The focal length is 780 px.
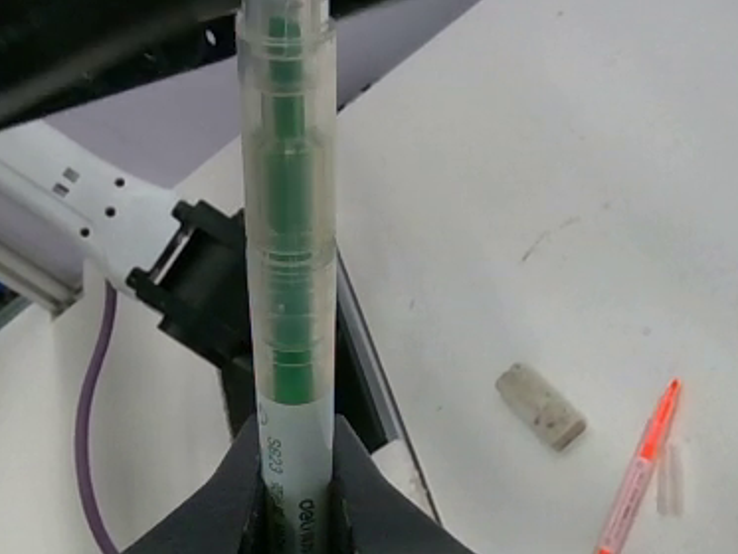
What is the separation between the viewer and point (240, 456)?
11.7 centimetres

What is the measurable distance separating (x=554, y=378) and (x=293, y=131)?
382 mm

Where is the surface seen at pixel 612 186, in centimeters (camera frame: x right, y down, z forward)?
(14.6, -5.4, 48.7)

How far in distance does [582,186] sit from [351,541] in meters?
0.443

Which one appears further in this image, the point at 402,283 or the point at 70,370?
the point at 70,370

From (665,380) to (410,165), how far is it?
272 mm

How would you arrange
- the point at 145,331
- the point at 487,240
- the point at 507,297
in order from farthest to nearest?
the point at 145,331 > the point at 487,240 > the point at 507,297

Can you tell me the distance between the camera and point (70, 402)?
0.689m

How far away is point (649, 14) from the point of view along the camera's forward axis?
21.53 inches

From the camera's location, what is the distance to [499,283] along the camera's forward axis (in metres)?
0.494

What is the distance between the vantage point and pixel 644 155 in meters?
0.486

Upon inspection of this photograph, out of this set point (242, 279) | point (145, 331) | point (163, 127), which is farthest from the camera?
point (163, 127)

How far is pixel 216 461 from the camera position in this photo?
0.547m

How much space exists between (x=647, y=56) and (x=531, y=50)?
0.094 meters

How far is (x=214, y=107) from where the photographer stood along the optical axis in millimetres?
725

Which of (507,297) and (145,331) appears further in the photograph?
(145,331)

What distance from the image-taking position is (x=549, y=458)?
414 mm

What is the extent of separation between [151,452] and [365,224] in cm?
24.2

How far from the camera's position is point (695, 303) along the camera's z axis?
1.368 ft

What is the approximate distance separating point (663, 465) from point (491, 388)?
0.109m

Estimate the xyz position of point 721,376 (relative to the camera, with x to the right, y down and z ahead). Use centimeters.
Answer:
(17.0, 4.9, 38.8)

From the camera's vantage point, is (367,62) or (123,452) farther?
(367,62)

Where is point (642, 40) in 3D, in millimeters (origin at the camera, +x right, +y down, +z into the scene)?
(180, -156, 538)
